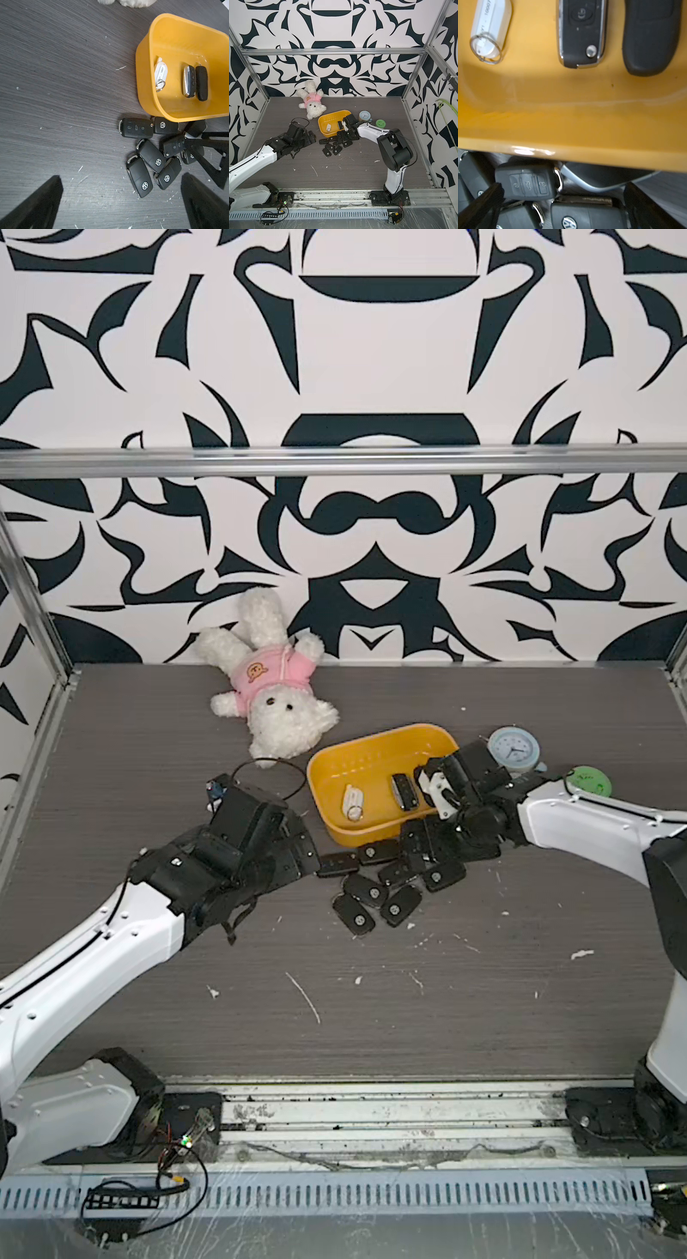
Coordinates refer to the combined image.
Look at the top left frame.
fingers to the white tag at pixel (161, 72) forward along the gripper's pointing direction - 0.19 m.
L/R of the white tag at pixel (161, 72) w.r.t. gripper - Right.
